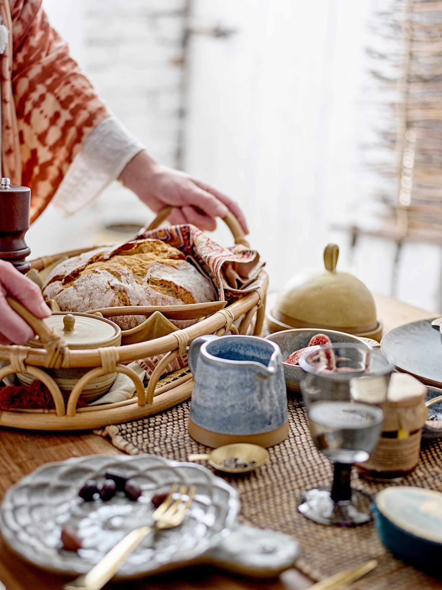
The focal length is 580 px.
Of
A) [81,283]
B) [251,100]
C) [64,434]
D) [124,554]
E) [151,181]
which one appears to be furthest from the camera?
[251,100]

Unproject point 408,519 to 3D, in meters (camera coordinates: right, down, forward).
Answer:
(0.19, 0.23, 0.58)

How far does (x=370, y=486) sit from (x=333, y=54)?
2667 mm

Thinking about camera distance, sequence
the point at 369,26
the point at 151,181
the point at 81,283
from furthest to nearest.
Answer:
the point at 369,26 > the point at 151,181 > the point at 81,283

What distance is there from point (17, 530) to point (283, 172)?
289 centimetres

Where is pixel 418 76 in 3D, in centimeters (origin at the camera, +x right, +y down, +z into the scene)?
(87, -96, 255)

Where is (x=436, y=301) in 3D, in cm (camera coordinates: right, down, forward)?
(103, 3, 276)

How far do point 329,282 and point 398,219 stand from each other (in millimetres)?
1696

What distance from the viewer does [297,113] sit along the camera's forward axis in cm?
311

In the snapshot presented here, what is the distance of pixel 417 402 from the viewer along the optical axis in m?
0.70

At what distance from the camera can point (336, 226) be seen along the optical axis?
10.2 ft

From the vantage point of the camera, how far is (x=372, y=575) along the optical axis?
57cm

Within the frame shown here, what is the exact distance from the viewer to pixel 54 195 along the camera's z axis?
1606 millimetres

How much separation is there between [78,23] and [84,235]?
113 centimetres

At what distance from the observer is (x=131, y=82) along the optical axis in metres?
3.40

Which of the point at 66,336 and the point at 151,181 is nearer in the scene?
the point at 66,336

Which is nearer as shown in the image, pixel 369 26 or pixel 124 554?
pixel 124 554

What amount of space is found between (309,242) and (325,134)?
1.90 feet

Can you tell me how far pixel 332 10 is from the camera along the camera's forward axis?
9.43ft

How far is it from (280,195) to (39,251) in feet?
4.45

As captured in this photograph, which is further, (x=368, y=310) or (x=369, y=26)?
(x=369, y=26)

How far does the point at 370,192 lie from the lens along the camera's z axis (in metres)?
2.92

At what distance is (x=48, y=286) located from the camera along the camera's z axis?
1115mm
